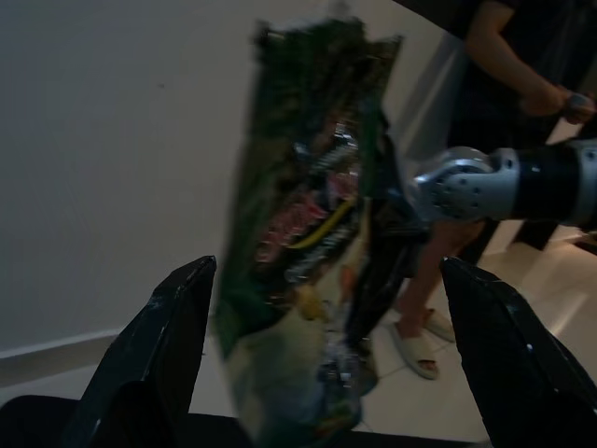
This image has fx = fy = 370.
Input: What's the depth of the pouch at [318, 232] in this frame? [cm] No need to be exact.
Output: about 18cm
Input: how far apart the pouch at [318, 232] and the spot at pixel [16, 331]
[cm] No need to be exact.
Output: about 94cm
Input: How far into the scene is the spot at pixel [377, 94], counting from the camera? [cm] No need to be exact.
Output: about 18cm
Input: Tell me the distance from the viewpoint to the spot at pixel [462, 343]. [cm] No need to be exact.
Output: about 9cm
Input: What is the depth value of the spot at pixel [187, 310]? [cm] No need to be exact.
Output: about 8cm
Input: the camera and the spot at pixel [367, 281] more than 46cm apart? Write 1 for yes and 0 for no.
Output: 0
